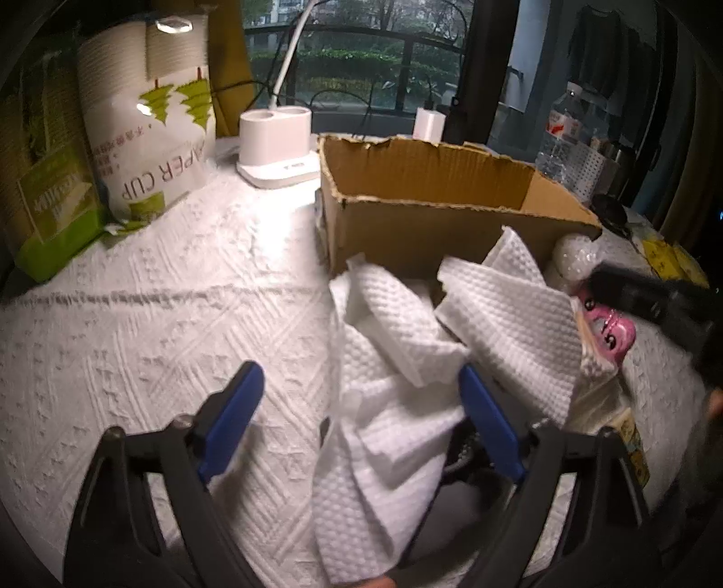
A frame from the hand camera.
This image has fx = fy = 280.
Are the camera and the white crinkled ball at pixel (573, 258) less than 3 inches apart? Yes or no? no
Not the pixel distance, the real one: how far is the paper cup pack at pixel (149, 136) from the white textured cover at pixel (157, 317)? Straight line: 6.5 inches.
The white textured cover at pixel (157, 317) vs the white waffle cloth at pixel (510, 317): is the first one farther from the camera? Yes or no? yes
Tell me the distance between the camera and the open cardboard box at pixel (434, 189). 10.6 inches, roughly.
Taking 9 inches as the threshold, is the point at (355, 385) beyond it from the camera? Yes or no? no
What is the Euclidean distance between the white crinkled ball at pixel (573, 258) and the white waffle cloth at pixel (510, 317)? 4.3 inches
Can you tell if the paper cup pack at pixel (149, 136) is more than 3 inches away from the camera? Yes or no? yes
